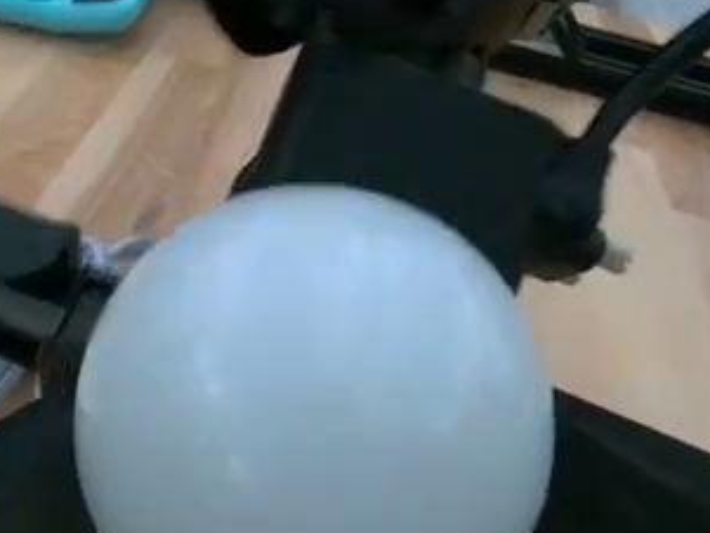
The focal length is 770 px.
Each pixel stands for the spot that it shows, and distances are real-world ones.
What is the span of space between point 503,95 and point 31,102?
278 mm

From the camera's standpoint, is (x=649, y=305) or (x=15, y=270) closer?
(x=15, y=270)

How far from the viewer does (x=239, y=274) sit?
0.275 ft

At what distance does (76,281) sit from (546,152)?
106mm

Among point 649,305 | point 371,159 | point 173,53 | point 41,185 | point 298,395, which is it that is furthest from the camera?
point 173,53

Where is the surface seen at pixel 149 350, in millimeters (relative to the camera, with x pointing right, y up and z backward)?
(-23, -9, -82)

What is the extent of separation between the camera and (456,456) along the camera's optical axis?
8.2cm

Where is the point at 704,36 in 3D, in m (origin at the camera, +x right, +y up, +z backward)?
(0.069, 0.046, -0.165)

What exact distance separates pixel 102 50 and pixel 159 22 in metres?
0.05

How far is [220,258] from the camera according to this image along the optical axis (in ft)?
0.28

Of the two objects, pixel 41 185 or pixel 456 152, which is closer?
pixel 456 152

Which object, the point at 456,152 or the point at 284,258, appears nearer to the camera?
the point at 284,258

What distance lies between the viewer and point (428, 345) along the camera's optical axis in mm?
84

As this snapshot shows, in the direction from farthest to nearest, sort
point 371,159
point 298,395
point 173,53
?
point 173,53 → point 371,159 → point 298,395

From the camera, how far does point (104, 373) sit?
0.09m

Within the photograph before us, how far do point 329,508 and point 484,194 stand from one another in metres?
0.08

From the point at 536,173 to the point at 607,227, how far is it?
0.852 feet

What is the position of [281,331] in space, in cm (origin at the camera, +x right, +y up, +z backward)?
(-0.8, -0.7, -8.0)

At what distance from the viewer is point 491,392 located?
0.09m

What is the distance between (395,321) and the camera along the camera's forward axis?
0.08 metres

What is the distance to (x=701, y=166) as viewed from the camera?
469 mm

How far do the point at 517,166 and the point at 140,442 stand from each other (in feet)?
0.31

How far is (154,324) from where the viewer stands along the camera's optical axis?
0.275 feet
